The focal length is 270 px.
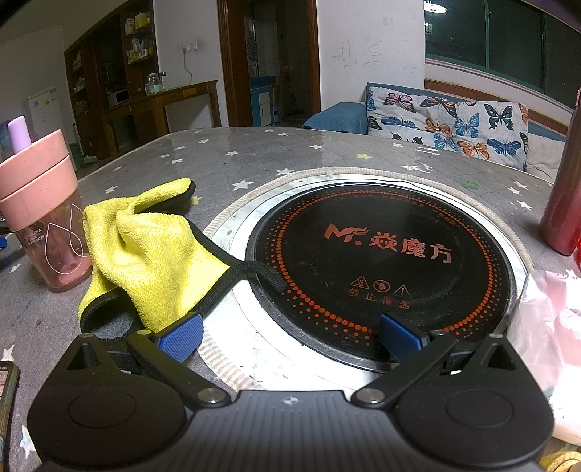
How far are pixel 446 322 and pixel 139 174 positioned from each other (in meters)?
0.474

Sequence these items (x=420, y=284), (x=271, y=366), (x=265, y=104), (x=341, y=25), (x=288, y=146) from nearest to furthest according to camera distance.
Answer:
(x=271, y=366)
(x=420, y=284)
(x=288, y=146)
(x=341, y=25)
(x=265, y=104)

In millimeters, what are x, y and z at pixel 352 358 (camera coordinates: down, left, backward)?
(60, -35, -143)

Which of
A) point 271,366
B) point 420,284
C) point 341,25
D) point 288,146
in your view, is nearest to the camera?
point 271,366

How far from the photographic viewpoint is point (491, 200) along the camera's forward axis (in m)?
0.278

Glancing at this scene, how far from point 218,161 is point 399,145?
0.321m

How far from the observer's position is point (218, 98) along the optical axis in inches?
84.45

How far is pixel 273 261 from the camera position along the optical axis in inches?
8.39

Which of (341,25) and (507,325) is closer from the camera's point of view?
(507,325)

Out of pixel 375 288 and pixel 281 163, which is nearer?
pixel 375 288

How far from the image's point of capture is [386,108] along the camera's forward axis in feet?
4.859

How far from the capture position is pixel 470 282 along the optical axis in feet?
0.587

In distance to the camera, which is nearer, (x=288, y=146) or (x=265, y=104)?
(x=288, y=146)

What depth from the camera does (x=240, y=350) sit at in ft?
0.492

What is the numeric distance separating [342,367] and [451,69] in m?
2.673

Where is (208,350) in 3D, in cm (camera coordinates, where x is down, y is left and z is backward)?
(5.8, 4.9, -14.8)

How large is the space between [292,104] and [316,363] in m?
4.352

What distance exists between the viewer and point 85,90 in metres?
2.693

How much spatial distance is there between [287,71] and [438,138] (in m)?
3.218

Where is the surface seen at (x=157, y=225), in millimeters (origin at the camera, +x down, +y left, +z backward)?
(-19, 94, -173)

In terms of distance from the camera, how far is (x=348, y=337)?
0.154m

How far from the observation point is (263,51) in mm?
3129

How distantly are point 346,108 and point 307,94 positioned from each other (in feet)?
9.021
